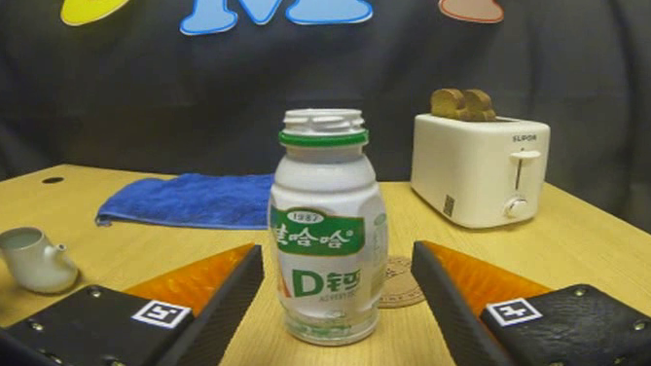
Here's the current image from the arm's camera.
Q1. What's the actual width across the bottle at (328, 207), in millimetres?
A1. 57 mm

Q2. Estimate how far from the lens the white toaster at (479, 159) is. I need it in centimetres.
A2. 29.0 cm

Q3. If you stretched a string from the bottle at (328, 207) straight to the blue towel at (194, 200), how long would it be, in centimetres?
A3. 30.8 cm

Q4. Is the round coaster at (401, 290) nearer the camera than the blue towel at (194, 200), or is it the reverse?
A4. the round coaster

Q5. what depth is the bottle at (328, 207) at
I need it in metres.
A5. 0.127 m

